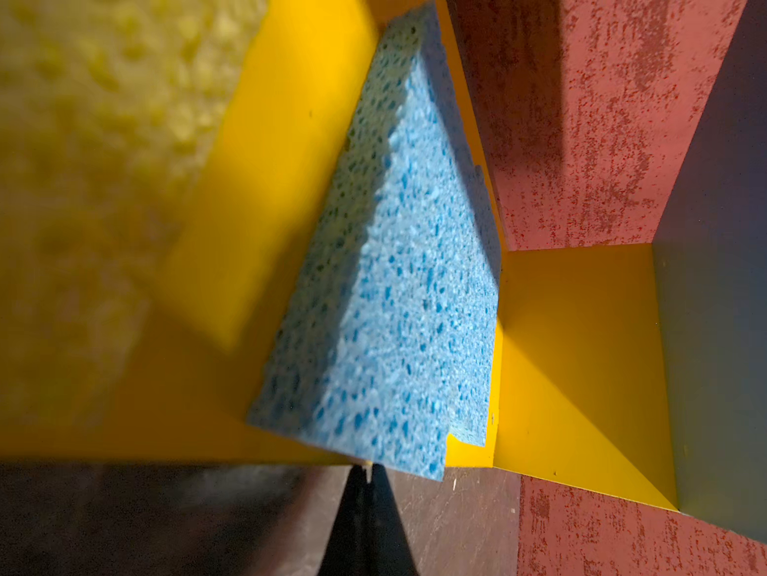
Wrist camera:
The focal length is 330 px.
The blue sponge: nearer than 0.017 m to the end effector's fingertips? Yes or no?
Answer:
No.
